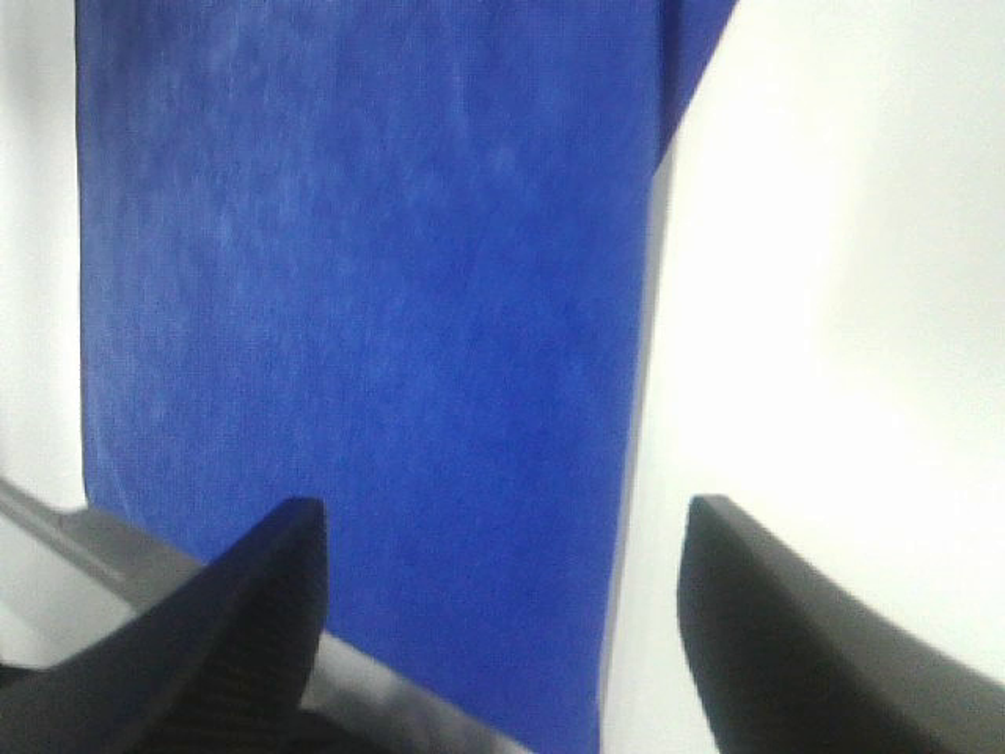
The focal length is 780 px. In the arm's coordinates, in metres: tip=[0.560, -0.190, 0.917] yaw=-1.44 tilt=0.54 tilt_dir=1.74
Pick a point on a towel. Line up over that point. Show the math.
Towel: pixel (361, 281)
Going straight down, the gripper lands at: (766, 278)
Error right in the picture: about -0.164 m
Error up in the picture: about -0.026 m
Picture right, in the arm's axes = (cos(yaw), sin(yaw)) = (cos(-1.44), sin(-1.44)) = (0.130, -0.991)
Picture up, in the arm's axes = (-sin(yaw), cos(yaw)) = (0.991, 0.130)
Move = error right * picture right + error up * picture up = -0.164 * (0.130, -0.991) + (-0.026) * (0.991, 0.130) = (-0.047, 0.159) m
New position = tip + move = (0.560, -0.190) + (-0.047, 0.159) = (0.513, -0.031) m
Distance to move = sqrt((-0.047)^2 + 0.159^2) = 0.166 m
Lined up to begin with (within 0.02 m)? 0.166 >= 0.02, so no
